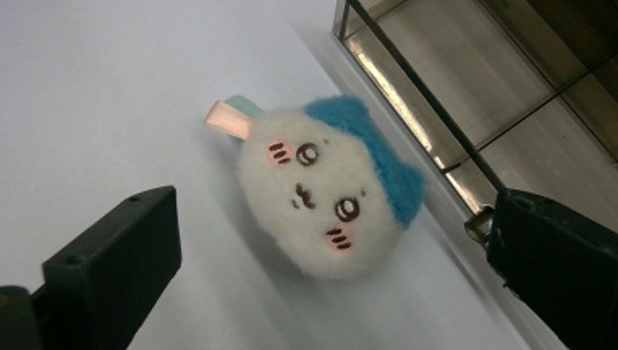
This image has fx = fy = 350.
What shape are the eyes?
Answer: Round.
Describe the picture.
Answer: A fluffy white and blue plush toy with a cute embroidered face lies on a pale surface between black gripper fingers, beside a clear-sided, metal-edged object.
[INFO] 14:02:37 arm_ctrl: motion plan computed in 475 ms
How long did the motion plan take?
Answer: The motion plan took 475 ms.
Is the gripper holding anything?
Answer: No, the gripper isn't holding anything.
depth from camera for the small white plush toy at [327, 193]
Answer: roughly 10.8 centimeters
